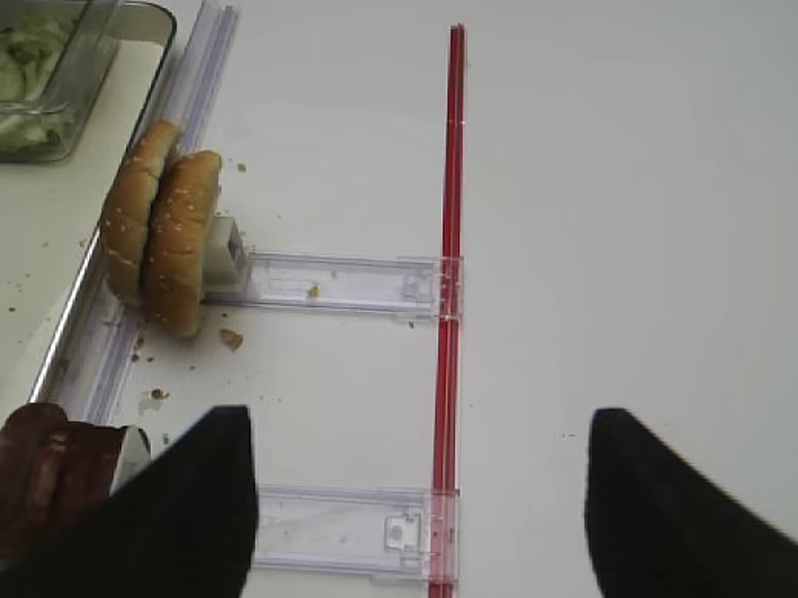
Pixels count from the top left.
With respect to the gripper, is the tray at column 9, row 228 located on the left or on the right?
left
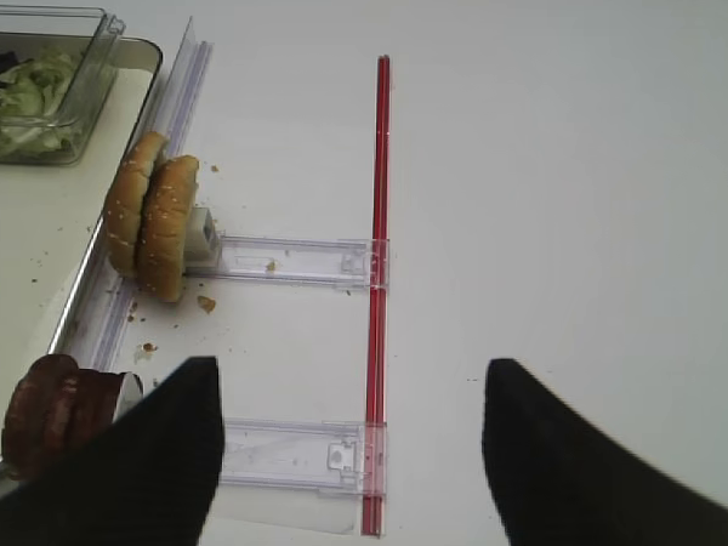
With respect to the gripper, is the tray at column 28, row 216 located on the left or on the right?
left
